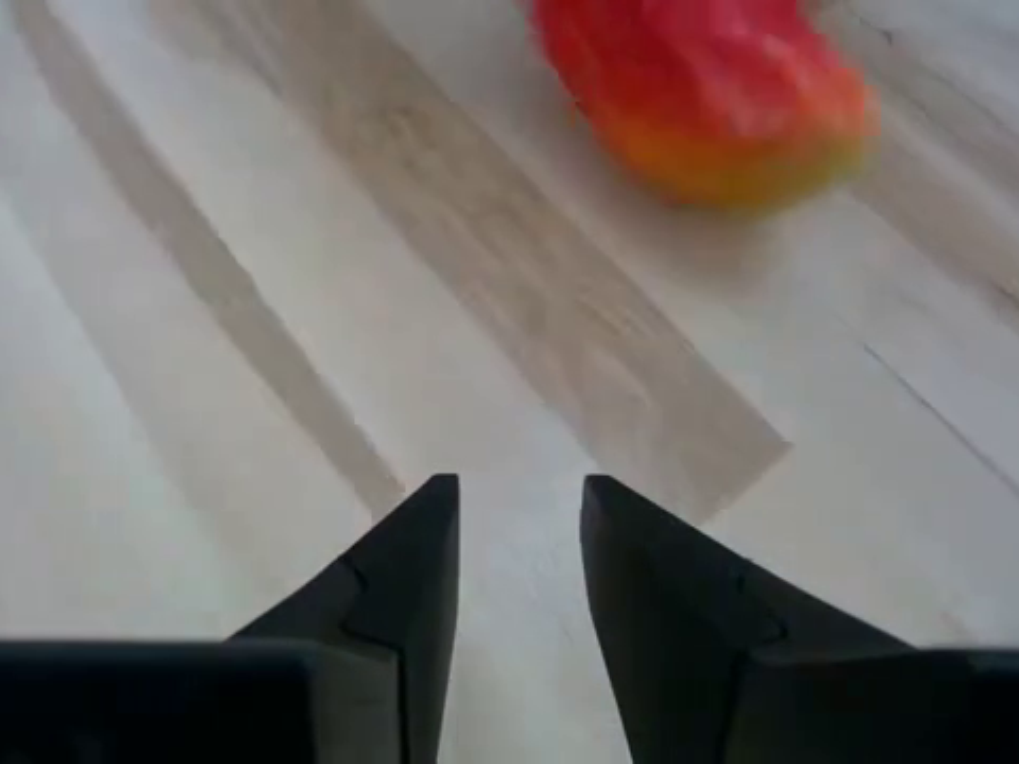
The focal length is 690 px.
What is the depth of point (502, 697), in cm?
14.7
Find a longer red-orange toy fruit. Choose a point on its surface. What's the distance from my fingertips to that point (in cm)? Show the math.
Where the fingertips would meet: pixel (525, 505), depth ~ 10.9 cm
Longer red-orange toy fruit: pixel (722, 98), depth ~ 17.4 cm
Forward = object depth - fingertip depth = 17.4 - 10.9 = 6.5 cm
Right of the fingertips ~ 5.6 cm
Down from the fingertips ~ -9.2 cm
Total distance = sqrt(forward**2 + right**2 + down**2) = sqrt(6.5**2 + 5.6**2 + (-9.2)**2) = 12.6 cm
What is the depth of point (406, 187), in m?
0.20
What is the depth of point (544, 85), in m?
0.23
